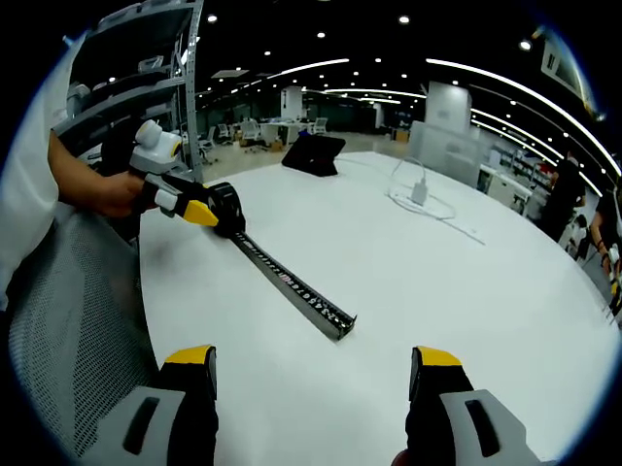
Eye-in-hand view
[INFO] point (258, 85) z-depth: 4278mm
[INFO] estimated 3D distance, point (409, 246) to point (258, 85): 6271mm
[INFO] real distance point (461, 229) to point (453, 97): 5291mm
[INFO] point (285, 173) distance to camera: 627mm
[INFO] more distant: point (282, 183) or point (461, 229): point (282, 183)
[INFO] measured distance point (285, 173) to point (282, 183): 106mm
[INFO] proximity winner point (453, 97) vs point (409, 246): point (409, 246)
